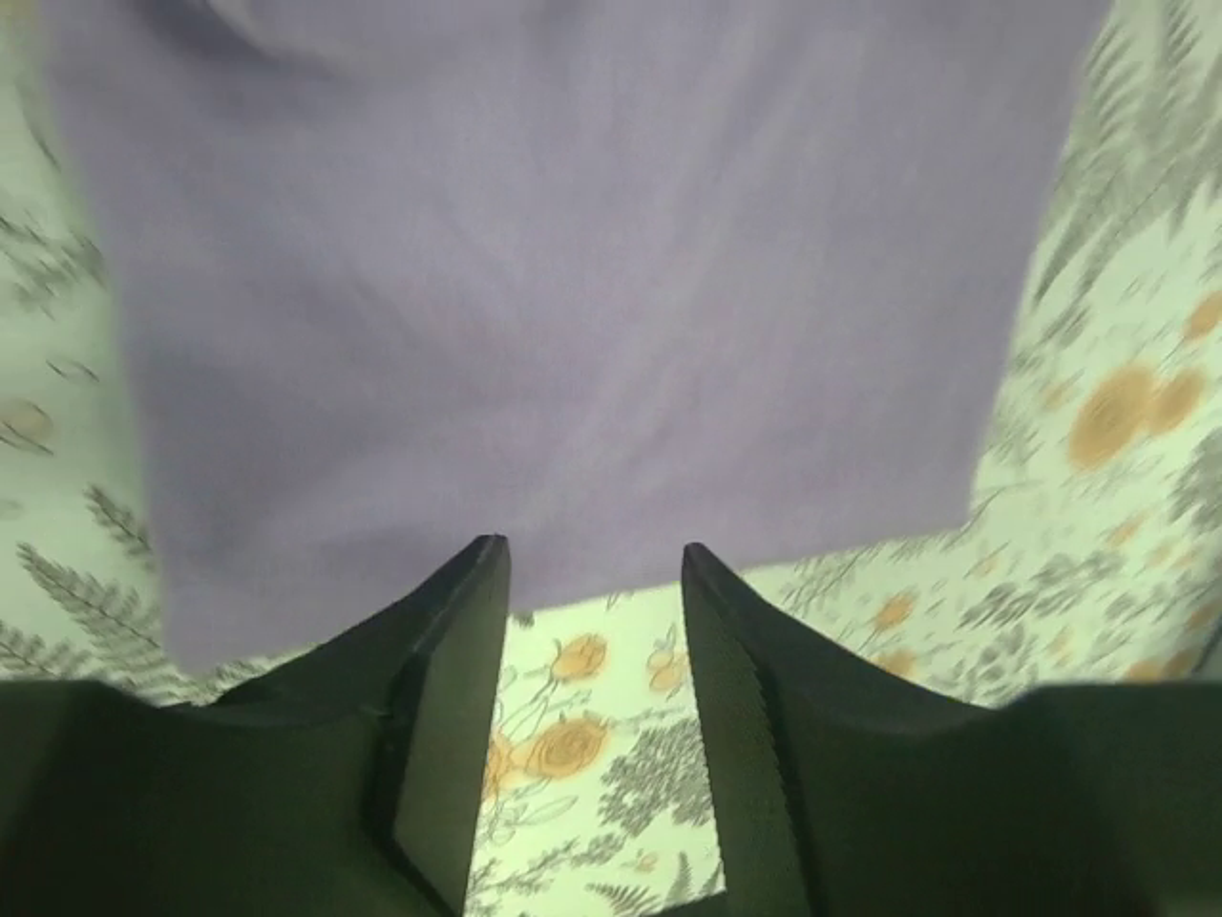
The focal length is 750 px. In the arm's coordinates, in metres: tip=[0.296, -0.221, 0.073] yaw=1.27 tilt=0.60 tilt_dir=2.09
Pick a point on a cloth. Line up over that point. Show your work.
Cloth: at (592, 281)
Where the gripper would land: (506, 455)
Offset right in the image ≈ 0.022 m
Offset up in the image ≈ 0.044 m
Image right, in the arm's axes = (cos(yaw), sin(yaw)) = (cos(1.27), sin(1.27)) = (0.296, 0.955)
Image up, in the arm's axes = (-sin(yaw), cos(yaw)) = (-0.955, 0.296)
Move = offset right · image right + offset up · image up = 0.022 · (0.296, 0.955) + 0.044 · (-0.955, 0.296) = (-0.036, 0.034) m
Goal = tip + move = (0.296, -0.221) + (-0.036, 0.034) = (0.260, -0.187) m
Length of the move = √((-0.036)² + 0.034²) = 0.050 m
Lined up before the move (within 0.02 m)? 0.050 ≥ 0.02, so no
